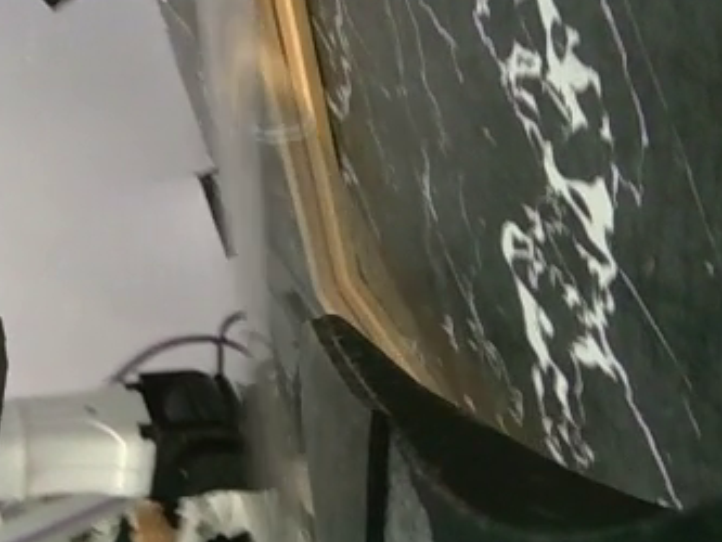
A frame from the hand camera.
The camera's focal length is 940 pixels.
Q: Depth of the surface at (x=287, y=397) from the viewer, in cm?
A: 64.2 centimetres.
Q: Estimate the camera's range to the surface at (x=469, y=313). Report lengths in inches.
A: 13.8 inches.
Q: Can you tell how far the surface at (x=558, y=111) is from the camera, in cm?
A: 23.1 centimetres.
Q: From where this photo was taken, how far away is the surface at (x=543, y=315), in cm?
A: 29.1 centimetres.
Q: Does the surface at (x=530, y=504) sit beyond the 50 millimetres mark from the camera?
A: Yes.
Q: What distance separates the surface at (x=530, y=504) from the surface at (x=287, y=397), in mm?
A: 574 millimetres.
